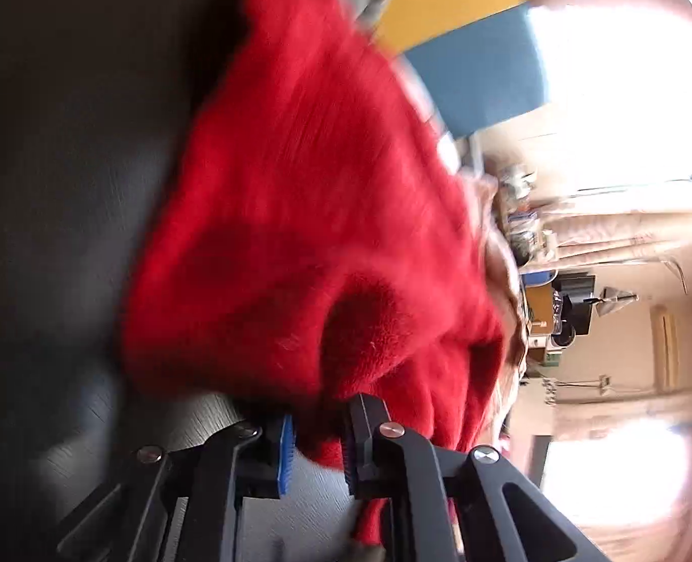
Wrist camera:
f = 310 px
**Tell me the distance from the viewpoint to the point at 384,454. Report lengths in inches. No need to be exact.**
The point at 384,454 sits about 3 inches away.

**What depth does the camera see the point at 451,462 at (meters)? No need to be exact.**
Somewhere near 0.07 meters.

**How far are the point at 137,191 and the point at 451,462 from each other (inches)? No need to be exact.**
Close to 5 inches.

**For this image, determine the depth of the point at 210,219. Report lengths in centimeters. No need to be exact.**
Somewhere near 11 centimeters.

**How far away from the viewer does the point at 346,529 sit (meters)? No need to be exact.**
About 0.17 meters from the camera.

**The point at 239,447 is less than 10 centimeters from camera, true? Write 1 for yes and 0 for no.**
1

